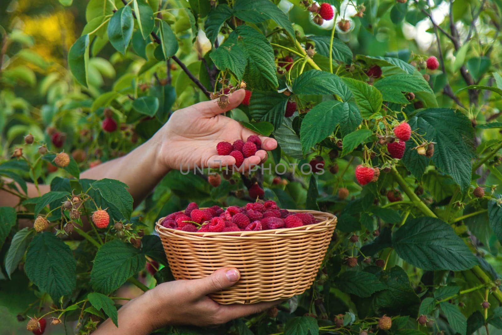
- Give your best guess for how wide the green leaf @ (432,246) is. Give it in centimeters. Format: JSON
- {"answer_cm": 7.4}
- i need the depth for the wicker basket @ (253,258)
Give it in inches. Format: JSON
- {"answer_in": 34.6}
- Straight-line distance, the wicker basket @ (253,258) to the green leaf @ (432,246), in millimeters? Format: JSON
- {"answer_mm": 268}
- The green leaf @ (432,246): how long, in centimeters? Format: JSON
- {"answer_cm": 12.4}
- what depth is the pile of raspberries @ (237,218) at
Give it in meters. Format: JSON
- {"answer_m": 0.906}
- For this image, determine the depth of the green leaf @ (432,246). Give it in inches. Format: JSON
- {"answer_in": 37.7}
